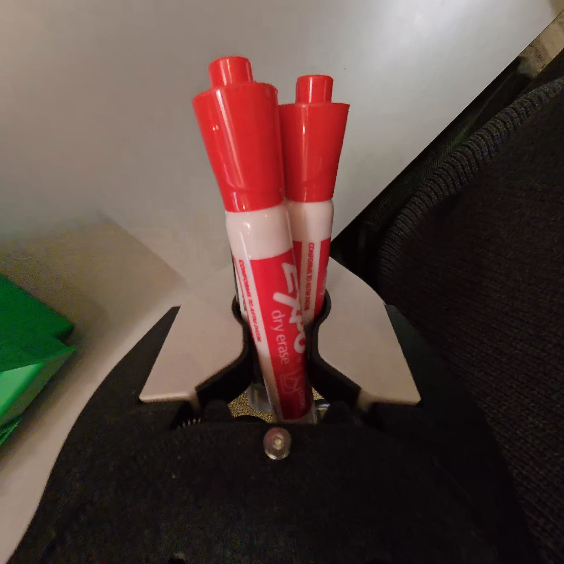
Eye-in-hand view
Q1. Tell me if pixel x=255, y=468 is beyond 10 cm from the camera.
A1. no

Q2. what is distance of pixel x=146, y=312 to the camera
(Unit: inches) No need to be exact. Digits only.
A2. 7

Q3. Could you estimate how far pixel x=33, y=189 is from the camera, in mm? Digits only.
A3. 169

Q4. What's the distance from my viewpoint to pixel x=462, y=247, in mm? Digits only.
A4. 181

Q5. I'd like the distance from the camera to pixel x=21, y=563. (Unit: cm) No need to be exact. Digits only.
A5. 4

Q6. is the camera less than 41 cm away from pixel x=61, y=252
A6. yes

